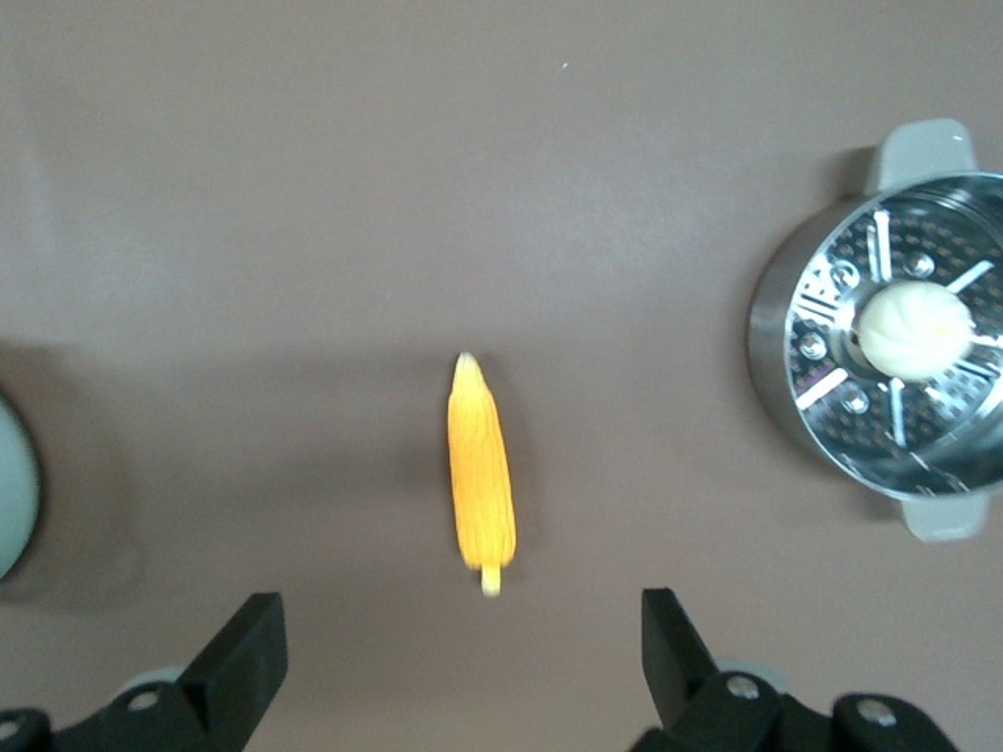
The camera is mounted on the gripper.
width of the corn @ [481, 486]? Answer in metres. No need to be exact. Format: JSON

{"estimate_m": 0.04}

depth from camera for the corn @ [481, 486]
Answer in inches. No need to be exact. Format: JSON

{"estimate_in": 19}

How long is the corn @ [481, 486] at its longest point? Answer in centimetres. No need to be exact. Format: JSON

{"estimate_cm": 21}

